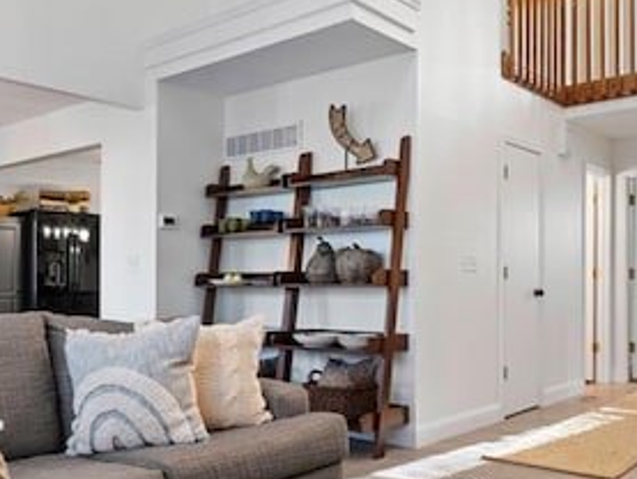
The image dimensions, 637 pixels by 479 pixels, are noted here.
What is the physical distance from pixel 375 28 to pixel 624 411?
138 inches

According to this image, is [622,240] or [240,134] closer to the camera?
[240,134]

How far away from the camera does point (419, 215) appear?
14.9 feet

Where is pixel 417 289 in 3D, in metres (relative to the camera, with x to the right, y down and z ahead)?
(0.64, 0.31, 4.52)

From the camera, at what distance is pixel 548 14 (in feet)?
19.6

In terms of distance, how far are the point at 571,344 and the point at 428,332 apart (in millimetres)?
2241

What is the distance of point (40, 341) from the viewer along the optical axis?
2804mm

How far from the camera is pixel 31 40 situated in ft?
16.2

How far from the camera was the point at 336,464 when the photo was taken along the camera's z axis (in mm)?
2965

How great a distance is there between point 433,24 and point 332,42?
0.73 meters

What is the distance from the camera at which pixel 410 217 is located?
14.8 ft

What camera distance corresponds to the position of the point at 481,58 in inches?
204

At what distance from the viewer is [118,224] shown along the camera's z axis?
5758 mm

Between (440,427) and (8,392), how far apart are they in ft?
9.28

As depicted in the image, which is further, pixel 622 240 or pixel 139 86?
pixel 622 240

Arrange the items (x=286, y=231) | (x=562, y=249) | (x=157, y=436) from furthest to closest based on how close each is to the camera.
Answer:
(x=562, y=249)
(x=286, y=231)
(x=157, y=436)

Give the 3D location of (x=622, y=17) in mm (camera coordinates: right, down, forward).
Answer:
(2753, -2010, 6220)

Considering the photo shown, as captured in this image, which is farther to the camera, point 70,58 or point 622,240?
point 622,240

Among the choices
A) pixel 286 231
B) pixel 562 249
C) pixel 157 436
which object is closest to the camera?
pixel 157 436

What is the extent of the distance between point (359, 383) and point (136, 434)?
6.83 feet

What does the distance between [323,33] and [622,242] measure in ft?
13.8

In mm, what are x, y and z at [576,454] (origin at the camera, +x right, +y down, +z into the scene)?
(1533, 1270, 4155)

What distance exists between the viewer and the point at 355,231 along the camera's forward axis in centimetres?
484
